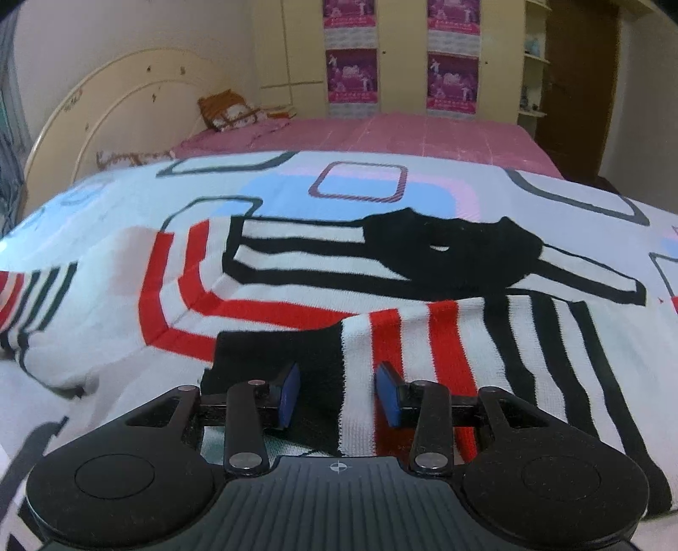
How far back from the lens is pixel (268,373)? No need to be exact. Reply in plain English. Looking through the camera, pixel (268,373) is about 16 centimetres away.
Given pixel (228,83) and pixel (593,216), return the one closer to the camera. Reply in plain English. Between pixel (228,83) and pixel (593,216), the lens is nearest to pixel (593,216).
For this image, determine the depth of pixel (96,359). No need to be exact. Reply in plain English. Seen from the camera, pixel (96,359) lies at a depth of 16 centimetres.
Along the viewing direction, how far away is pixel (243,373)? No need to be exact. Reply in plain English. By my estimate, pixel (243,373) is 16 centimetres from the camera.
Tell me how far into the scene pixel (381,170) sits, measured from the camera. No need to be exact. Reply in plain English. Measured from the camera, pixel (381,170) is 38 centimetres away.
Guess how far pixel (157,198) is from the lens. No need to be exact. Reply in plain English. Pixel (157,198) lies at roughly 37 centimetres from the camera.
